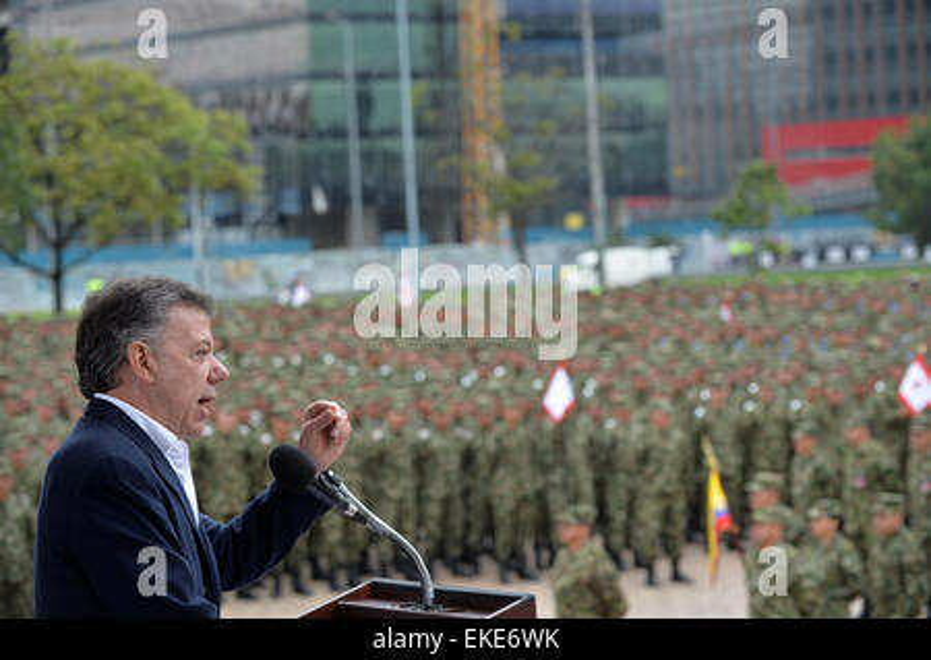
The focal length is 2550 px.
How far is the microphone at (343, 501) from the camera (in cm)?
428.1
